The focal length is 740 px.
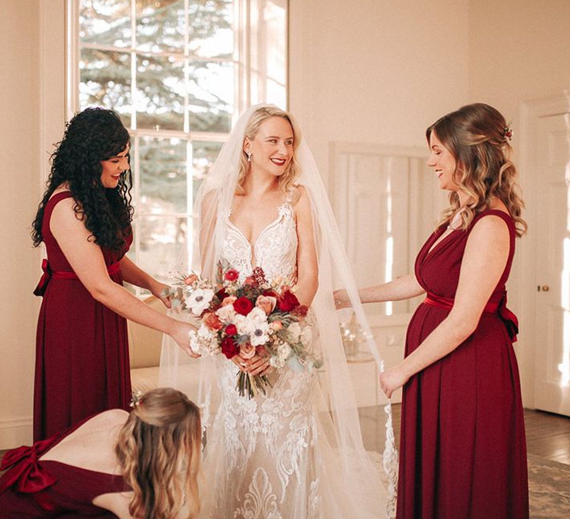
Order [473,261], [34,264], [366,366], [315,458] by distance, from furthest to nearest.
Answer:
[366,366] → [34,264] → [315,458] → [473,261]

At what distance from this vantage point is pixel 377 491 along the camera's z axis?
348 cm

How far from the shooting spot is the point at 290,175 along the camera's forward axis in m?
3.26

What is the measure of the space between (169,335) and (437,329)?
3.92ft

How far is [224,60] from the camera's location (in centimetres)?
624

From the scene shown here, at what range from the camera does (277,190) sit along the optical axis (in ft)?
10.7

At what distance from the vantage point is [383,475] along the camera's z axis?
4.64m

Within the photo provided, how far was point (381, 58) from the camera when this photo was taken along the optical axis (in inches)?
270

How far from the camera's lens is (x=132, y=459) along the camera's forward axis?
226 cm

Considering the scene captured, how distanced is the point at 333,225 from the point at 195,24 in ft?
11.6

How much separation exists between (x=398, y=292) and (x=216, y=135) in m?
3.47

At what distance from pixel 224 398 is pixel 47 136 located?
112 inches

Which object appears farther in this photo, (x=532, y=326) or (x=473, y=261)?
(x=532, y=326)

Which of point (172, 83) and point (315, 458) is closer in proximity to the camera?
point (315, 458)

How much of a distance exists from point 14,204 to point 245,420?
2.98 meters

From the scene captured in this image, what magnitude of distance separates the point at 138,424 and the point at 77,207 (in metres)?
1.07

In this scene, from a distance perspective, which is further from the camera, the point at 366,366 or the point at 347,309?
the point at 366,366

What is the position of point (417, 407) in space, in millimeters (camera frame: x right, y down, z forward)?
(478, 535, 2660)

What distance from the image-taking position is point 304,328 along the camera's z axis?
8.99 ft

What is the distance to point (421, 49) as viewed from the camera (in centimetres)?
707

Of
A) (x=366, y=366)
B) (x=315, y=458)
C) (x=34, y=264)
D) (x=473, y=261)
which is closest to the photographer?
(x=473, y=261)

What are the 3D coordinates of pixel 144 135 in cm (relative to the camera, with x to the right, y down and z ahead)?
(-114, -100, 597)

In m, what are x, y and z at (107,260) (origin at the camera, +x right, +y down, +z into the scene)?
(-0.75, 0.00, 3.14)
